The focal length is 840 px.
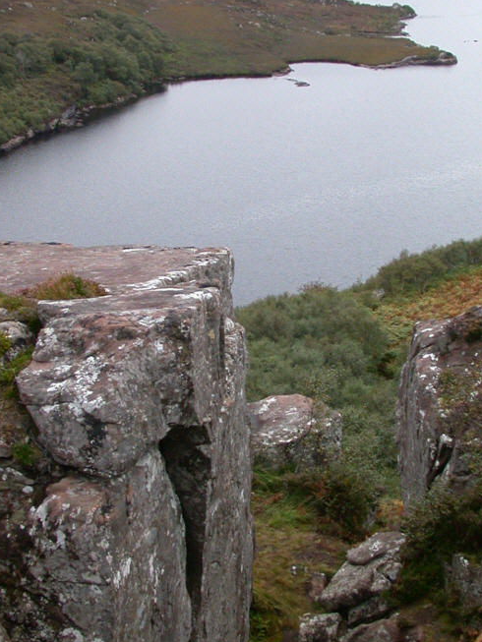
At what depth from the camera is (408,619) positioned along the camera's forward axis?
12842 millimetres

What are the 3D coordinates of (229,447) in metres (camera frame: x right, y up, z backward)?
(-0.15, -1.69, -11.29)

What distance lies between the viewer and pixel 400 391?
892 inches

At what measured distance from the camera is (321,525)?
1882 centimetres

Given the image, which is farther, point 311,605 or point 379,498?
point 379,498

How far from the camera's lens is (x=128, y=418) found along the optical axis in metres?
8.25

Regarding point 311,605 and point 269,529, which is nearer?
point 311,605

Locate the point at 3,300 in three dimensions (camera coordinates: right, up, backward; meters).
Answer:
(-2.71, 0.24, -9.78)

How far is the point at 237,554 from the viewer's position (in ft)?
39.9

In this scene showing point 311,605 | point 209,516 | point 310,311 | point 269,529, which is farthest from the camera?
point 310,311

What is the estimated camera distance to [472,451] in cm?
1394

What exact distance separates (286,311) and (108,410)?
109ft

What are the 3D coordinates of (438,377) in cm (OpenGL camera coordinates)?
(430, -122, -1812)

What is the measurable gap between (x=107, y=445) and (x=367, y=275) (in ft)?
152

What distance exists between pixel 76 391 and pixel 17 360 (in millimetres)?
997

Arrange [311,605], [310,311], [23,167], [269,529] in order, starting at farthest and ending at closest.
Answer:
[23,167] > [310,311] > [269,529] > [311,605]

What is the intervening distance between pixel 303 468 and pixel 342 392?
12265 millimetres

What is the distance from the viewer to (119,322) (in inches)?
344

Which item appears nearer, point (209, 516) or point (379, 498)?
point (209, 516)

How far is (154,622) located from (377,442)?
16.7 m

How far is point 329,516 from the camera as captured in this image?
62.9 ft

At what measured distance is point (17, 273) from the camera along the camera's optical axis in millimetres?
11850

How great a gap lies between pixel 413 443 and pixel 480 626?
7647 mm
